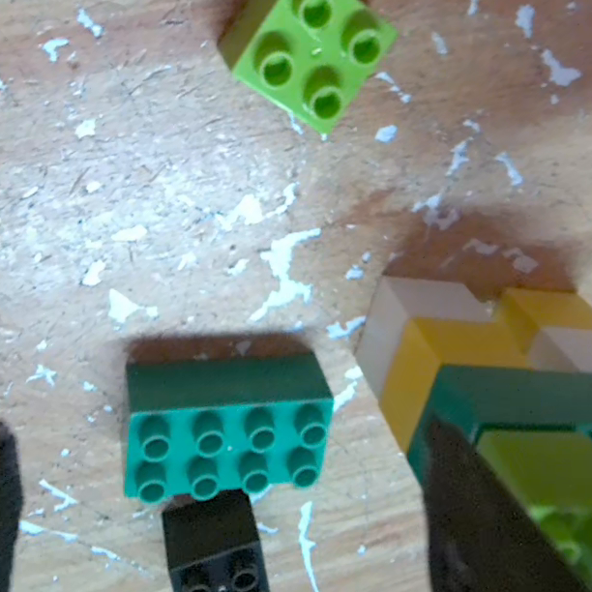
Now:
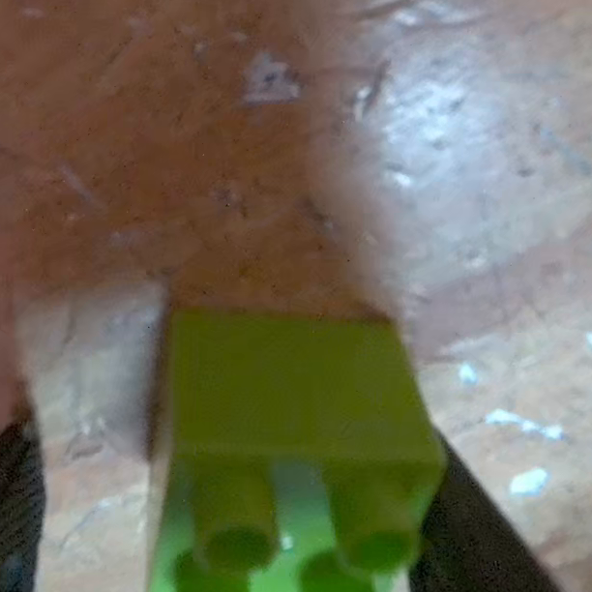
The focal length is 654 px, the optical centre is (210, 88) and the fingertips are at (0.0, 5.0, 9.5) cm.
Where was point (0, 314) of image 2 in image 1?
out of view
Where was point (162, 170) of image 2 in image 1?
out of view
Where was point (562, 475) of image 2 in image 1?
[402, 134]
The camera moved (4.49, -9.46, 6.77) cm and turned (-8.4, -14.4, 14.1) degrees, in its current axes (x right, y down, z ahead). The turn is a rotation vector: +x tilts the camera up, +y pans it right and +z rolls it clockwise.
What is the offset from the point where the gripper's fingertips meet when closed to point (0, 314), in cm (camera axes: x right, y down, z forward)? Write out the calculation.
Match in image 1: out of view, so can't triangulate
Estimated depth: about 8.6 cm
Right of the camera: about -2.8 cm
Down from the camera: about 2.8 cm
Offset = (right, down, depth) - fingertips = (-2.8, 2.8, 8.6) - (0.0, 5.0, 9.5) = (-2.8, -2.2, -0.9) cm
Would the fingertips close on that exact spot? no
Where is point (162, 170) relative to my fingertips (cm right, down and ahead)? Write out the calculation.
Match in image 1: out of view, so can't triangulate
Estimated depth: about 7.8 cm
Right of the camera = (x - centre x) * depth / focal length = (162 - 210) * 7.8 / 654 = -0.6 cm
Down from the camera = (y - centre y) * depth / focal length = (170 - 88) * 7.8 / 654 = 1.0 cm
Offset = (right, down, depth) - fingertips = (-0.6, 1.0, 7.8) - (0.0, 5.0, 9.5) = (-0.6, -4.0, -1.7) cm
Would the fingertips close on that exact spot? no
